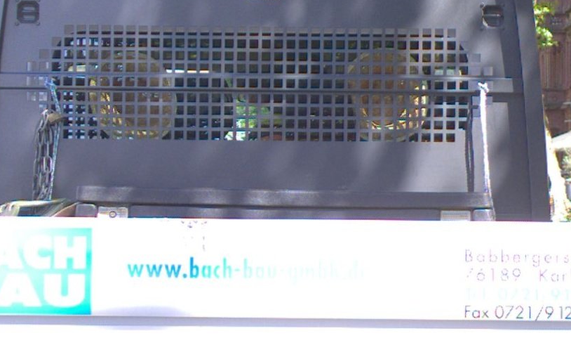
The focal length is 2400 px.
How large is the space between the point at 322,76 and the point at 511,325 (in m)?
2.53

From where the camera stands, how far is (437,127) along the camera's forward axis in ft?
26.8

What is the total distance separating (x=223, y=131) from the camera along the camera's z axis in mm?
8104

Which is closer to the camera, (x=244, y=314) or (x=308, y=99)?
(x=244, y=314)

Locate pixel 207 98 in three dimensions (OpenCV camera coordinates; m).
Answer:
(-0.26, -0.27, 8.14)

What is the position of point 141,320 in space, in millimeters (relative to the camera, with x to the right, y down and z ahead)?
(-343, 333, 5713)

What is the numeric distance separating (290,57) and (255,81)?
0.15 meters

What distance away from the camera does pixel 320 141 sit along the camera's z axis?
817 cm

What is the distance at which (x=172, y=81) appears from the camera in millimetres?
8164

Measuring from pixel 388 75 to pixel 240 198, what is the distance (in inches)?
25.8

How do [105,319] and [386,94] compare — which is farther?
[386,94]

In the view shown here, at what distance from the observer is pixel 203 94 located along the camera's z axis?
26.7 ft

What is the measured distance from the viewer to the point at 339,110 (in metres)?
8.12

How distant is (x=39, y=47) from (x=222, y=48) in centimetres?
62

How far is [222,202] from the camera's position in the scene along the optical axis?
26.6 ft

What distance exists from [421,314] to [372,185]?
247cm

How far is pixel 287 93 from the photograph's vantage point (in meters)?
8.03

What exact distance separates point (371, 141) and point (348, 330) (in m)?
2.49

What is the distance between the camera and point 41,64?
8160 mm

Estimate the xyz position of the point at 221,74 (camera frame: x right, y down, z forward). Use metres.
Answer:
(-0.22, -0.35, 8.16)

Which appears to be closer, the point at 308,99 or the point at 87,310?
the point at 87,310
